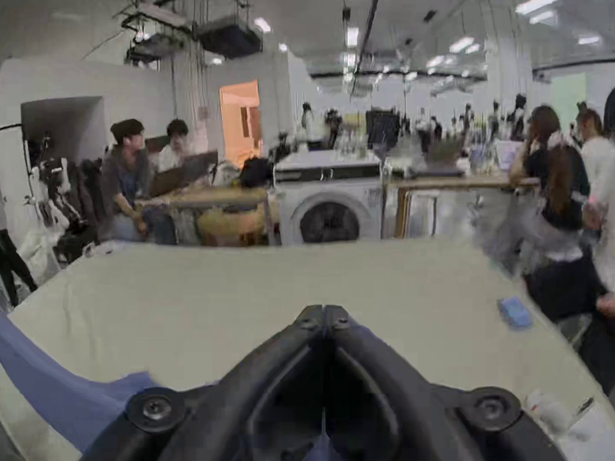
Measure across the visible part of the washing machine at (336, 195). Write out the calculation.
Physical span: about 57.4 cm
Opposite edges: (278, 199), (382, 193)
Apparent span = sqrt((382 - 278)^2 + (199 - 193)^2) = 104 px
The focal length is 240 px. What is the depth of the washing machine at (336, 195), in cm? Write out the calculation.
Distance = focal length * physical span / apparent span = 240 * 57.4 / 104 = 132.5 cm
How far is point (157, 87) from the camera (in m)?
4.609
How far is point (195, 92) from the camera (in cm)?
522.1
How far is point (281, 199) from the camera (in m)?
1.340
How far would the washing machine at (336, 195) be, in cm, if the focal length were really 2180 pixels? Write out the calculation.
Distance = focal length * physical span / apparent span = 2180 * 57.4 / 104 = 1203.2 cm
